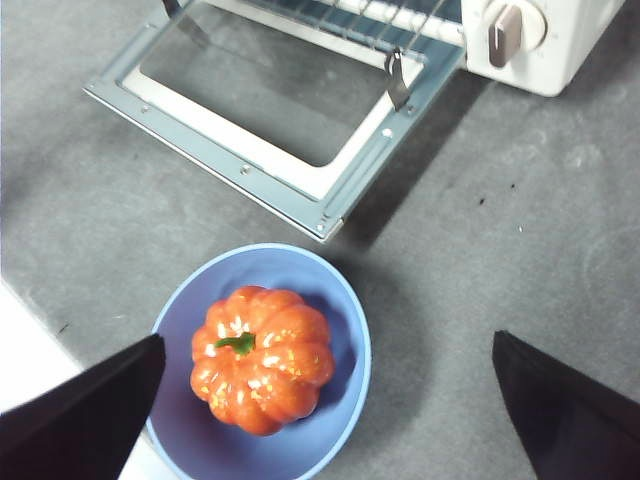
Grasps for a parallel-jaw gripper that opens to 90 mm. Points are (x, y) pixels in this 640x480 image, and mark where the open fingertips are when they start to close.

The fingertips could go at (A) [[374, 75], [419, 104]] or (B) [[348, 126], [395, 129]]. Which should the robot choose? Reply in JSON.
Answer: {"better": "A", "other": "misses"}

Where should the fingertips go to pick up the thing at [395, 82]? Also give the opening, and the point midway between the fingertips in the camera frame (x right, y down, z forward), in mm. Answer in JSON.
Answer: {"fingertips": [[374, 91], [422, 92]], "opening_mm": 32, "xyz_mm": [46, -96, 295]}

